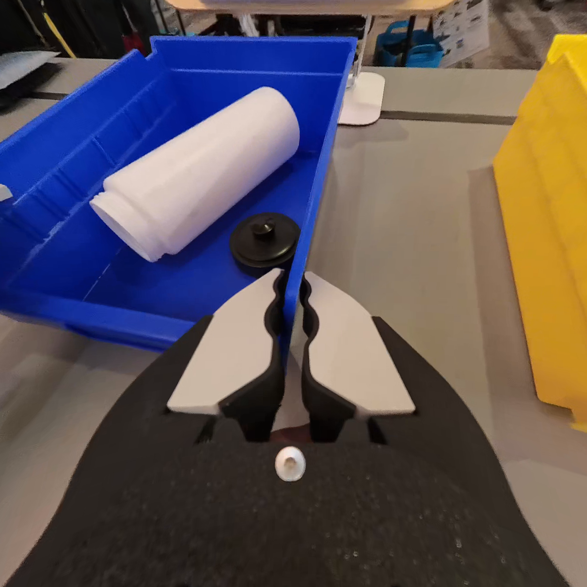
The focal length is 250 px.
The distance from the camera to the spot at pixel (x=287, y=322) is 11.5 cm.
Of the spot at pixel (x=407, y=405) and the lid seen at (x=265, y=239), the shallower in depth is the spot at pixel (x=407, y=405).
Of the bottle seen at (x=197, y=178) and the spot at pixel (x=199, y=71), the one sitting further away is the spot at pixel (x=199, y=71).
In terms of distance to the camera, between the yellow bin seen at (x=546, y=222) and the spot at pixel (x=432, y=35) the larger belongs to the spot at pixel (x=432, y=35).
